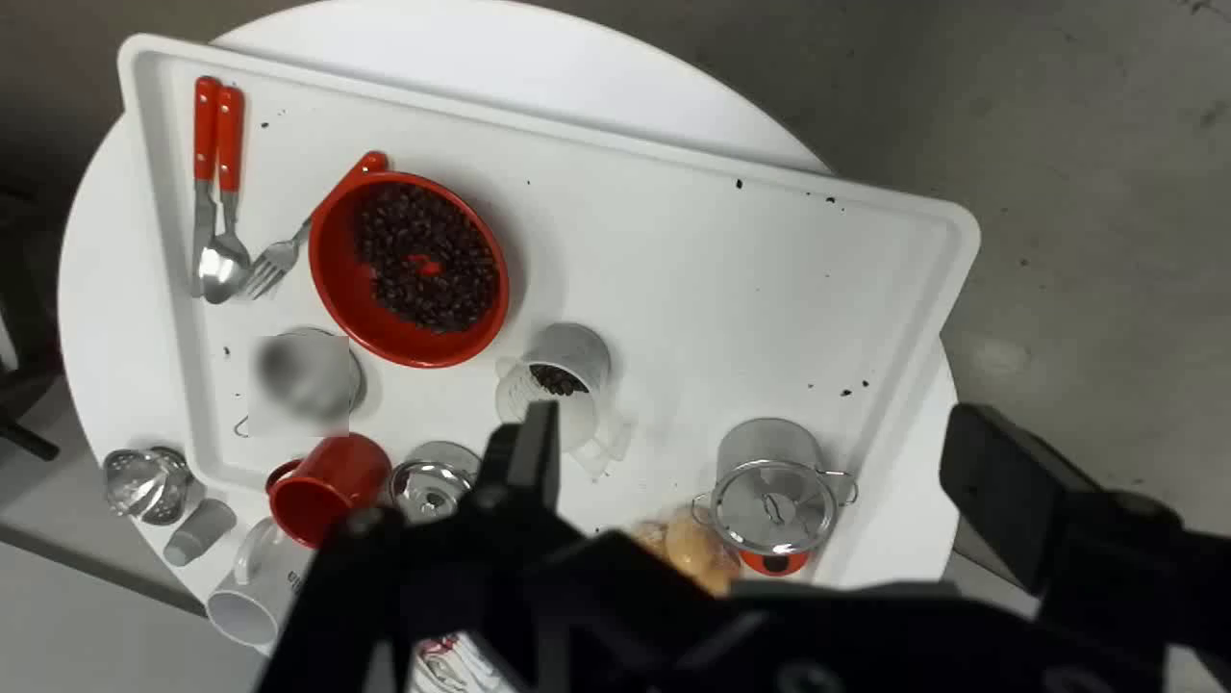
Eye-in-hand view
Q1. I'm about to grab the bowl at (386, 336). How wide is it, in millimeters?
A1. About 167 millimeters across.

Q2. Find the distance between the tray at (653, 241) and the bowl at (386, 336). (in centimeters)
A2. That's roughly 24.3 centimeters.

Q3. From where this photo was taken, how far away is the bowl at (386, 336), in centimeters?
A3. Depth: 60.4 centimeters.

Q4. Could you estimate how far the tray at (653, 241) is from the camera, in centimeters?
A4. 56.0 centimeters.

